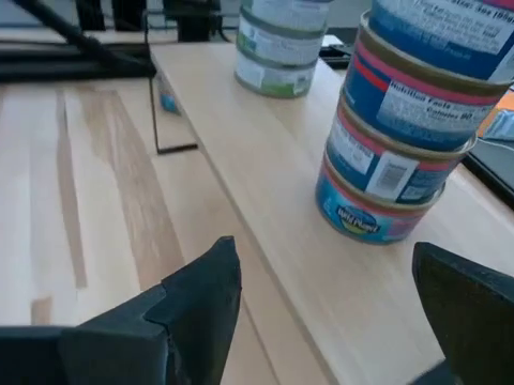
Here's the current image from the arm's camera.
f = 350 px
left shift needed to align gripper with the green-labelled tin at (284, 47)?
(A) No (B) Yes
(B)

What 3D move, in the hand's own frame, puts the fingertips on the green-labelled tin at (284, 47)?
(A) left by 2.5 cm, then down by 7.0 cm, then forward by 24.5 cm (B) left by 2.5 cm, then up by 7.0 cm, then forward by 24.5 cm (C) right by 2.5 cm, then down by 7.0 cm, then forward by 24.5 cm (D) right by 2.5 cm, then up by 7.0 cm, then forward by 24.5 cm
(B)

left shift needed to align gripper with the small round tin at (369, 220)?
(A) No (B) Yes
(A)

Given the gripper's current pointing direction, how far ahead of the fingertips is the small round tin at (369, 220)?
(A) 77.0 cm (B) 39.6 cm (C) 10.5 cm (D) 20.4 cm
(C)

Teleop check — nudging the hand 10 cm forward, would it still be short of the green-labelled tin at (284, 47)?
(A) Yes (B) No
(A)

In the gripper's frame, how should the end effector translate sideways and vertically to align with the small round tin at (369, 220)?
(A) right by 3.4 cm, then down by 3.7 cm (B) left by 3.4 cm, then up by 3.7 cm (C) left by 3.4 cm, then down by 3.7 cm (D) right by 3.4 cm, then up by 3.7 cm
(A)

